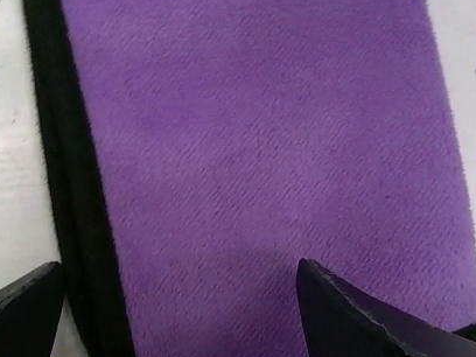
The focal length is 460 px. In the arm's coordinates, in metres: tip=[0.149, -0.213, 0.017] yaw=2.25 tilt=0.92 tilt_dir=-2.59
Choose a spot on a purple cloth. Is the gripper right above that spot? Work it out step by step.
Purple cloth: at (257, 51)
Where the gripper would land: (176, 268)
Error right in the image ~ 0.030 m
Error up in the image ~ 0.080 m
Image right, in the arm's axes = (cos(yaw), sin(yaw)) = (cos(2.25), sin(2.25)) = (-0.628, 0.778)
Image up, in the arm's axes = (-sin(yaw), cos(yaw)) = (-0.778, -0.628)
Move = error right * image right + error up * image up = 0.030 * (-0.628, 0.778) + 0.080 * (-0.778, -0.628) = (-0.081, -0.027) m
Goal = tip + move = (0.149, -0.213) + (-0.081, -0.027) = (0.068, -0.240) m
Length of the move = sqrt((-0.081)**2 + (-0.027)**2) = 0.085 m
Lined up (within 0.02 m)? 0.085 >= 0.02, so no
